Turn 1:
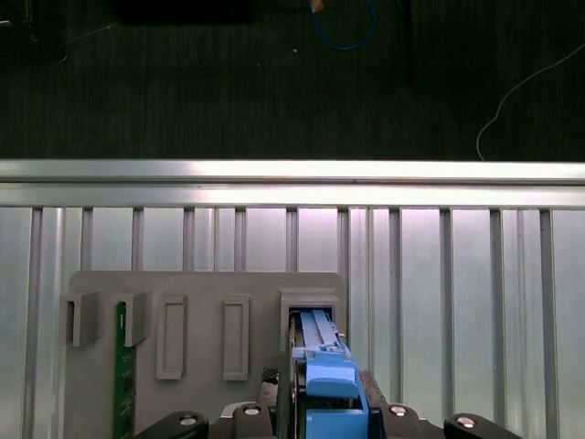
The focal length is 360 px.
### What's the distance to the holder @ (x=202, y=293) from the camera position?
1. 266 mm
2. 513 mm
1

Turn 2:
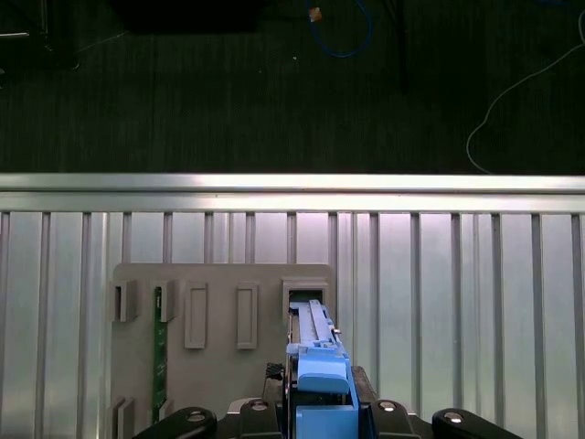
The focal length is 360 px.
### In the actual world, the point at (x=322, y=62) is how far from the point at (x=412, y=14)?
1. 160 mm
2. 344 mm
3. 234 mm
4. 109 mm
2

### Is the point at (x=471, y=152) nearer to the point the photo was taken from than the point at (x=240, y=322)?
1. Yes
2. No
2

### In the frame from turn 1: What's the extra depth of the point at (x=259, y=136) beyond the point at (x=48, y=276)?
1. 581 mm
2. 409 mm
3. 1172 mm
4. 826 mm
4

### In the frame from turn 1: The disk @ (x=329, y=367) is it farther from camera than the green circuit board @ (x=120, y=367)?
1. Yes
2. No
2

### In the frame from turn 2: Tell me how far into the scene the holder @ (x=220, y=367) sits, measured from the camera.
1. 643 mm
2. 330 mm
2

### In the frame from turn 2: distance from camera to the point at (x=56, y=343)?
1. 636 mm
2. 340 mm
2

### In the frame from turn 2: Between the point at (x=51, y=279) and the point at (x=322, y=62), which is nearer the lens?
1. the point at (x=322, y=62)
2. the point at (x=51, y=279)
2

